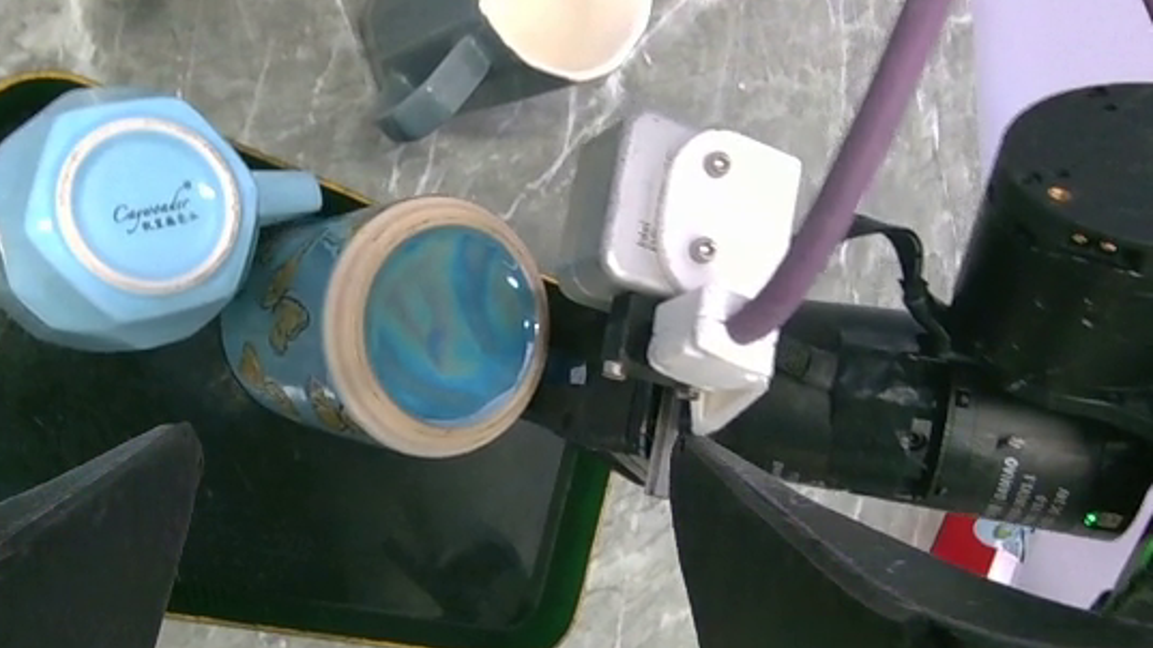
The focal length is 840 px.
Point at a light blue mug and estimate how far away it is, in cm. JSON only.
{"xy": [119, 217], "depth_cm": 22.0}
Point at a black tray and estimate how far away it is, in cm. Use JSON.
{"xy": [325, 535], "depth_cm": 37.1}
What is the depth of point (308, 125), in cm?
36.5
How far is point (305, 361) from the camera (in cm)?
25.9
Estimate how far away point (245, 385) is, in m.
0.330
